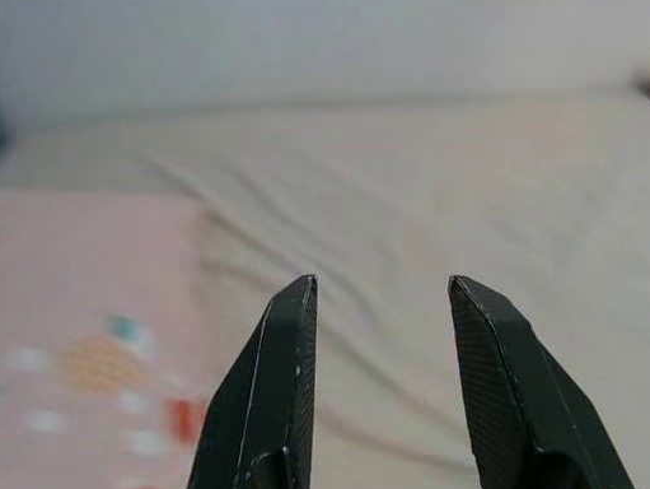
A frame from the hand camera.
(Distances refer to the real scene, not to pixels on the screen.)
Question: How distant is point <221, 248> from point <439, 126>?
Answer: Around 0.471m

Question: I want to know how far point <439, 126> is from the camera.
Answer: Around 0.909m

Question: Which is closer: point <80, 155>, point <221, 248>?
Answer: Point <221, 248>

